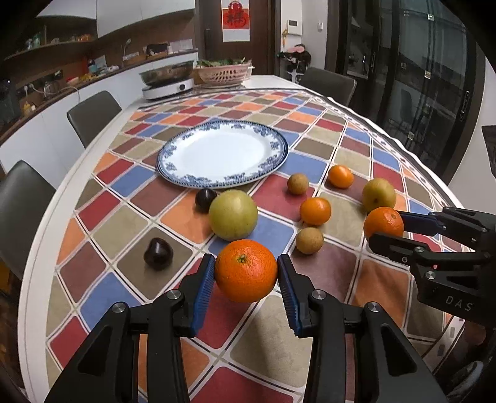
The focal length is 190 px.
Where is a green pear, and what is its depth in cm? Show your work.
Location: (233, 214)
Opposite edges: (208, 220), (257, 209)
Size in the image = √((257 − 208)² + (220 − 209)²) = 50 px
Physical size ≈ 4.8 cm
Distance = focal length × physical size ÷ size in the image = 190 × 4.8 ÷ 50 = 18.2 cm
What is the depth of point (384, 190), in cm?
18.1
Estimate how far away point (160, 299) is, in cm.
7.0
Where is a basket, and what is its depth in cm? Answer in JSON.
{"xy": [225, 73], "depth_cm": 62.7}
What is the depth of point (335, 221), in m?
0.206
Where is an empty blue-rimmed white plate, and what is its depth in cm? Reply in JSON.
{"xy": [174, 149], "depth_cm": 30.9}
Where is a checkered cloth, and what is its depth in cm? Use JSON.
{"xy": [347, 149], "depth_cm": 32.4}
